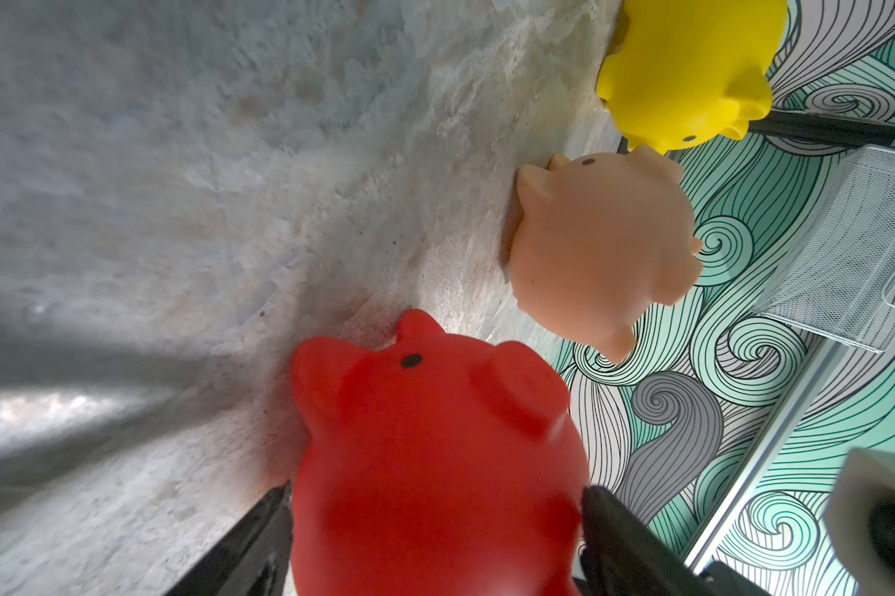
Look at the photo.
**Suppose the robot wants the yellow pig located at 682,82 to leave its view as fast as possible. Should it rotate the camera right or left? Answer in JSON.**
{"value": "left"}

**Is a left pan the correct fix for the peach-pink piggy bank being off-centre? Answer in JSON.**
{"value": "no"}

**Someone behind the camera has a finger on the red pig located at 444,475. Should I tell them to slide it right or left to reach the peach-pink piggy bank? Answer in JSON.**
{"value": "right"}

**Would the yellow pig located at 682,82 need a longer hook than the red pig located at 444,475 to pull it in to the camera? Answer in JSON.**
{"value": "yes"}

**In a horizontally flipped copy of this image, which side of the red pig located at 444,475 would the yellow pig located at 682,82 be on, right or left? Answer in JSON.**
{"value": "left"}

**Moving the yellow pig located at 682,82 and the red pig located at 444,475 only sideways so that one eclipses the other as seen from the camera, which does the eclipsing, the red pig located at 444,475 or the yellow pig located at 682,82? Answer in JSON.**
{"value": "the red pig"}

